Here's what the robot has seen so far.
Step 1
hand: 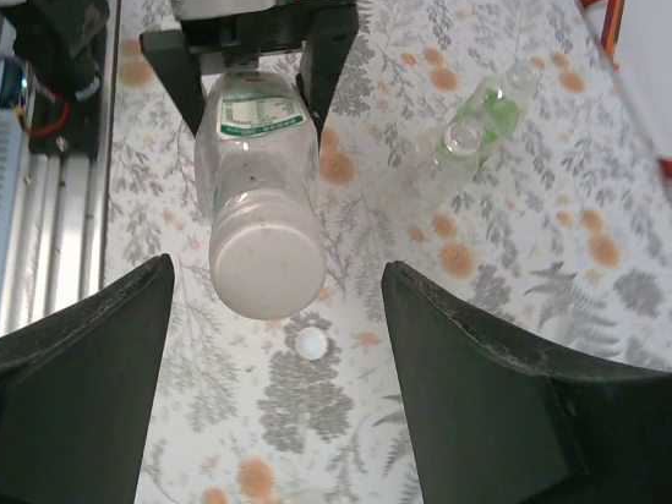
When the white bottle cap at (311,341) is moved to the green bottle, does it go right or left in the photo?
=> right
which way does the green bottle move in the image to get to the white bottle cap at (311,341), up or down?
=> down
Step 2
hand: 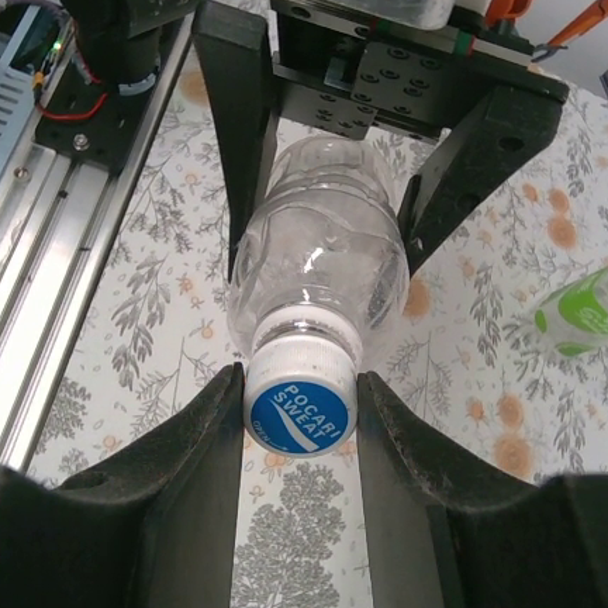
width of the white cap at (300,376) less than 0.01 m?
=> No.
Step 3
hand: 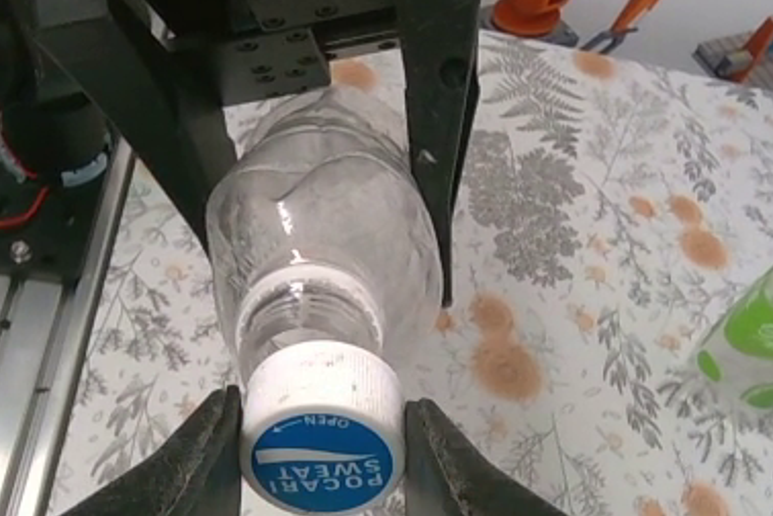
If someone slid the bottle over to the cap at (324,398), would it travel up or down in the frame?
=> down
